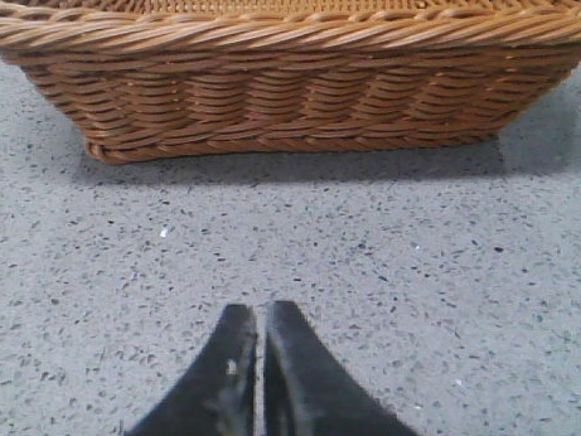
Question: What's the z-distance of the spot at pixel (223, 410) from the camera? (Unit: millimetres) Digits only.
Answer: 74

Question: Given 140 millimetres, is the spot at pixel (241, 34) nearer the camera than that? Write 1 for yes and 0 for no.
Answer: 0

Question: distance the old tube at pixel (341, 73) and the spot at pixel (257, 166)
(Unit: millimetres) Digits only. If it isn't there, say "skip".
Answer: skip

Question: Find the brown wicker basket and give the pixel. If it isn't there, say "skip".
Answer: (295, 74)

